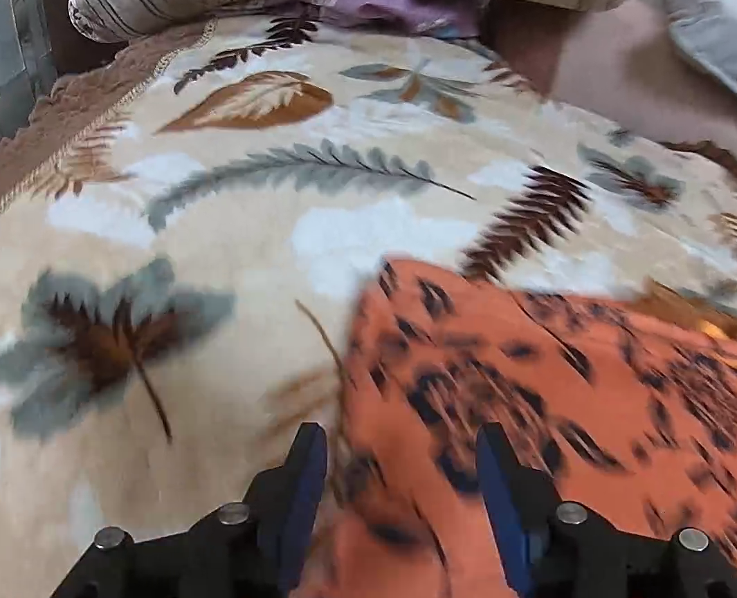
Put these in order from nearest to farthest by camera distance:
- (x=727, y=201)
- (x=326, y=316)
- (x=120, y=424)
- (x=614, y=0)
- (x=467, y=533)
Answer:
(x=467, y=533) < (x=120, y=424) < (x=326, y=316) < (x=614, y=0) < (x=727, y=201)

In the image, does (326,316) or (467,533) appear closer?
(467,533)

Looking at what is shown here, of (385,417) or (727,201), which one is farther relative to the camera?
(727,201)

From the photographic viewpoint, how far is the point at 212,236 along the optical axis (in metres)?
0.267

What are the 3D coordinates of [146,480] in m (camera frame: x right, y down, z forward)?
(-0.105, 0.082, 0.166)

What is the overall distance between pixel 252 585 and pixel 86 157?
1.300 ft

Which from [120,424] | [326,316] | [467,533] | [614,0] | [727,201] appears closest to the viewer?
[467,533]

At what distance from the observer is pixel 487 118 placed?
1.384 feet

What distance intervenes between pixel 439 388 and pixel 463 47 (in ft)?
1.593

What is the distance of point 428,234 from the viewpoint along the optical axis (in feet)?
0.972

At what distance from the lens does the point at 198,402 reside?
0.640 ft

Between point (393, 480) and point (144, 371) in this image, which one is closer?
point (393, 480)

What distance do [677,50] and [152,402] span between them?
2.214 feet

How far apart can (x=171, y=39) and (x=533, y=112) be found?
0.478 meters

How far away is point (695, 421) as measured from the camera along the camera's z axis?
196mm

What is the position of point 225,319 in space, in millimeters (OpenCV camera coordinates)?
(-80, 10, 227)

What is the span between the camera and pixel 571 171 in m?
0.384

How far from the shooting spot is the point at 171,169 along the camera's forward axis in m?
0.311

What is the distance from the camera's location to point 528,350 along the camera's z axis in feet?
0.715

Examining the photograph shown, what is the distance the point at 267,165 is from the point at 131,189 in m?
0.113

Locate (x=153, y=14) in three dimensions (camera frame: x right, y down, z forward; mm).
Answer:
(-303, -397, 436)

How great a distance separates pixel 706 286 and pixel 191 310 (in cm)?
43.3

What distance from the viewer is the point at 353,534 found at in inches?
5.65
